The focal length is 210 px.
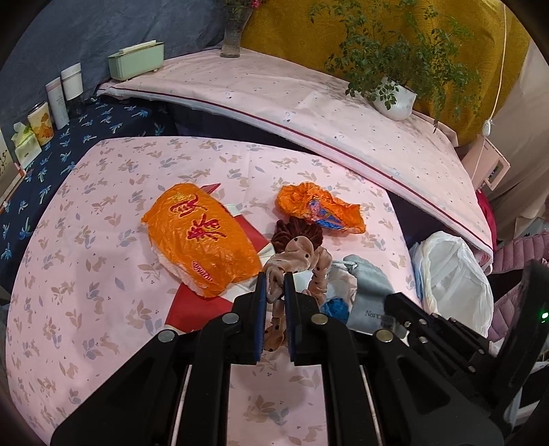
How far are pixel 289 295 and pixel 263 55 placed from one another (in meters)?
1.14

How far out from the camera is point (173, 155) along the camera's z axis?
0.34 m

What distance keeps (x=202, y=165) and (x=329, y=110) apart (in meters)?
0.37

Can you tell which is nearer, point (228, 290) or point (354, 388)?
point (354, 388)

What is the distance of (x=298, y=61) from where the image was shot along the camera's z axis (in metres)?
0.82

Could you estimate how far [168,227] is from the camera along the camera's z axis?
0.18m

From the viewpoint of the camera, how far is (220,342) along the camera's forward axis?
62 millimetres

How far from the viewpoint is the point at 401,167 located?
0.40 m

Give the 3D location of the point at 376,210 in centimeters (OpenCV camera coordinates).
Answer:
(18.3, -2.2, 35.0)

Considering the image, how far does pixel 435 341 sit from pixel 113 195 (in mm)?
431

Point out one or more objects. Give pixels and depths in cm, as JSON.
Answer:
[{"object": "large orange wrapper", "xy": [202, 236], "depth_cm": 18.5}, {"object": "tan dotted scrunchie", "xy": [302, 257], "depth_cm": 13.3}]

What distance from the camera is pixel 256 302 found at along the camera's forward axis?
9.0cm

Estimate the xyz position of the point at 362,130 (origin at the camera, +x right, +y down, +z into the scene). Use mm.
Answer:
(221, -233, 466)

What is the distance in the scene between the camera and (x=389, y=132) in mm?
516

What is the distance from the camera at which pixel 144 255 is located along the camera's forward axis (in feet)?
0.73

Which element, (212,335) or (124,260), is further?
(124,260)

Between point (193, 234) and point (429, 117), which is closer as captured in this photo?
point (193, 234)

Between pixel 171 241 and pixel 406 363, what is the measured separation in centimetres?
19.6
